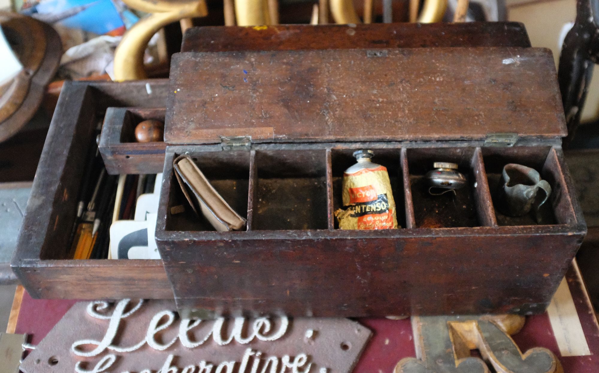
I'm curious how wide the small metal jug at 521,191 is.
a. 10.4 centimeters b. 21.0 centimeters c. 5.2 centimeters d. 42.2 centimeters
c.
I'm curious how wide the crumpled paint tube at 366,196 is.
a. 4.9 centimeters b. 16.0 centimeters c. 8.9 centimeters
a.
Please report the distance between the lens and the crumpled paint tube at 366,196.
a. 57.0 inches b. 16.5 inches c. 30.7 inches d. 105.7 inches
c.
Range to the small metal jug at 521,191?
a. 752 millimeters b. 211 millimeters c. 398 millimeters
a.
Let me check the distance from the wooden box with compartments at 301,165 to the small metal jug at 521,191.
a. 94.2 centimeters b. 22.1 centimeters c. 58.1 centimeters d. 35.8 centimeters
b.
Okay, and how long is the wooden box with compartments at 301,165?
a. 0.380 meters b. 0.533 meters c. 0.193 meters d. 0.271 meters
b.
